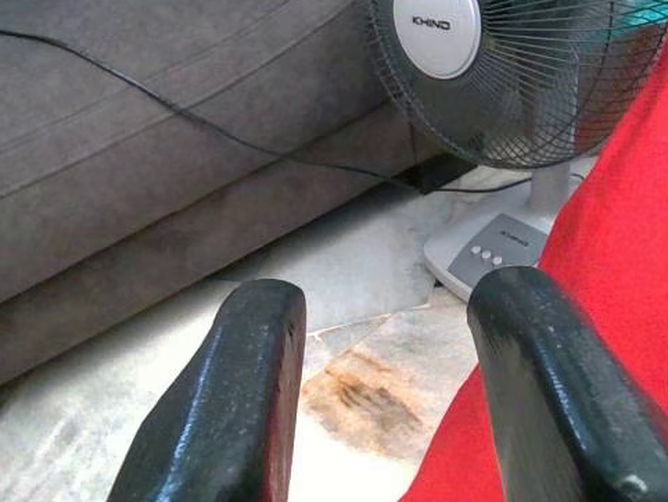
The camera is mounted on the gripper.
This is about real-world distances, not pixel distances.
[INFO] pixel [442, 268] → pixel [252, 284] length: 723 mm.
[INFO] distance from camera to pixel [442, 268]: 798 mm.
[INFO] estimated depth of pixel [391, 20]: 555 mm.
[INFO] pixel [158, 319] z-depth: 899 mm.
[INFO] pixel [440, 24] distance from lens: 499 mm.
